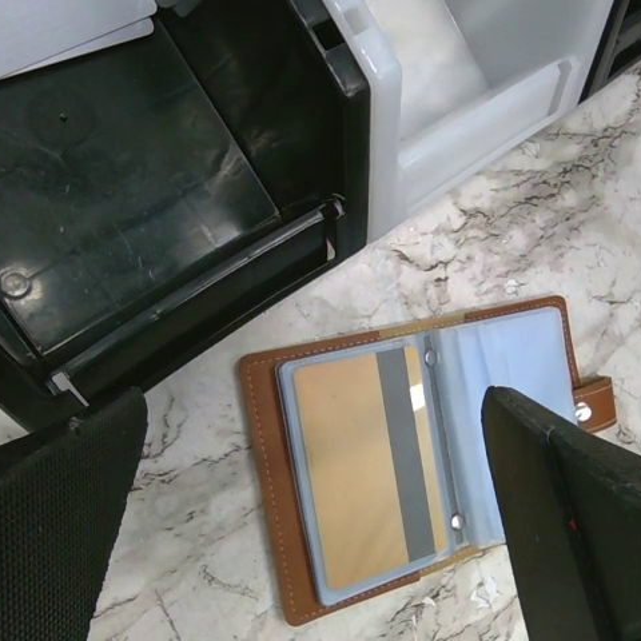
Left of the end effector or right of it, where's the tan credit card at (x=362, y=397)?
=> right
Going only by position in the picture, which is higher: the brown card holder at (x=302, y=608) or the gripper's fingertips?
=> The gripper's fingertips
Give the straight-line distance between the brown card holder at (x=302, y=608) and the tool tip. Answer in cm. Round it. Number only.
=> 11
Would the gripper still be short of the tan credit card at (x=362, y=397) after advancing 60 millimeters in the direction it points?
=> No
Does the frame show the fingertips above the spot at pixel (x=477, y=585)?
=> Yes
